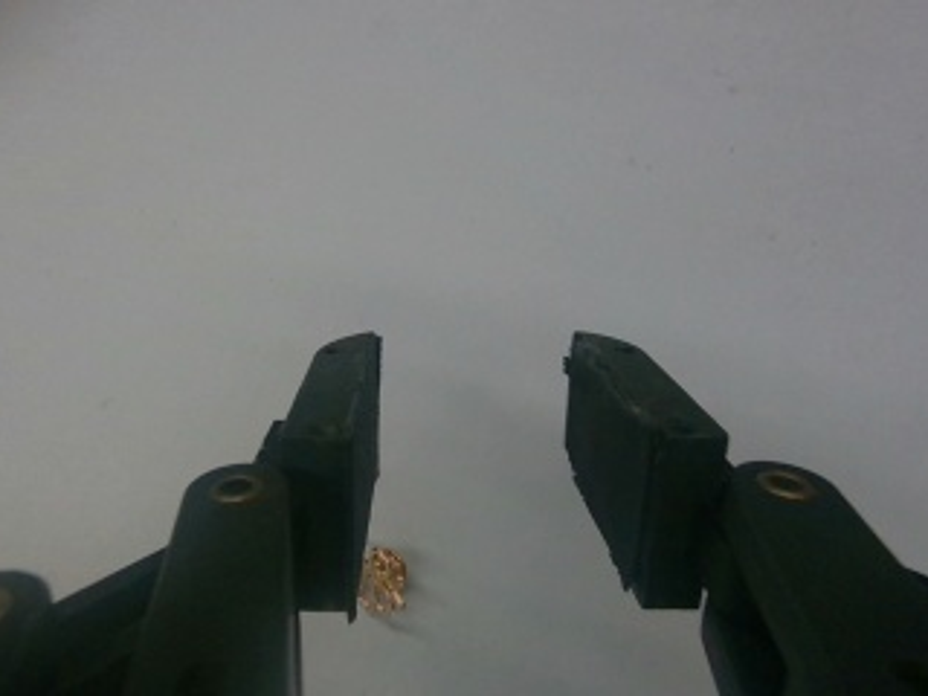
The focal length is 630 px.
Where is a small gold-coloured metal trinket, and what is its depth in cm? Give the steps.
Location: (387, 578)
Edges: (379, 617), (389, 548)
Apparent size = √((389 - 379)² + (617 - 548)²) = 70 px
Actual size ≈ 1.7 cm
Depth = focal length × actual size / apparent size = 630 × 1.7 / 70 = 15.3 cm
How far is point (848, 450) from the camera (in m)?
0.166
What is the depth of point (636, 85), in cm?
23.6
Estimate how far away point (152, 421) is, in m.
0.192
